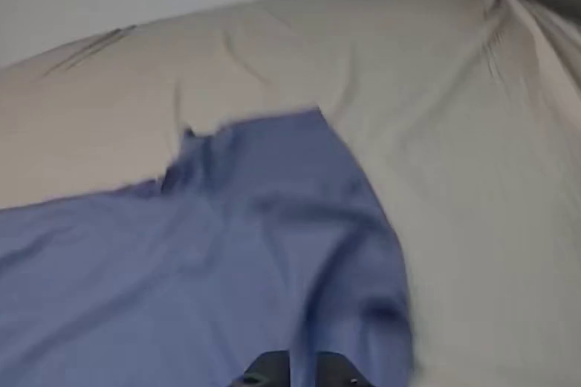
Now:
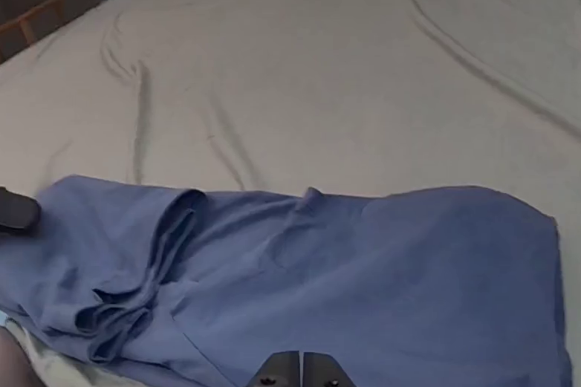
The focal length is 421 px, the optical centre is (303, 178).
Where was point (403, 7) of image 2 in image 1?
[172, 110]
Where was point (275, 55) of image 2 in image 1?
[42, 188]
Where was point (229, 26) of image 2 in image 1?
[22, 147]
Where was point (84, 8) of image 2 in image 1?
out of view
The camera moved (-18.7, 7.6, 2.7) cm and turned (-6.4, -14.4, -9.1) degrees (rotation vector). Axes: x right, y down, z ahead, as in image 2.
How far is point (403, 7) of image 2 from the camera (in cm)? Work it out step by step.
In image 1: (172, 110)
Lens distortion: too large to triangulate
Depth by eye ~ 65.2 cm
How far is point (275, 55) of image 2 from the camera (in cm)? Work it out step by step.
In image 1: (42, 188)
Lens distortion: too large to triangulate
Depth by eye ~ 58.3 cm
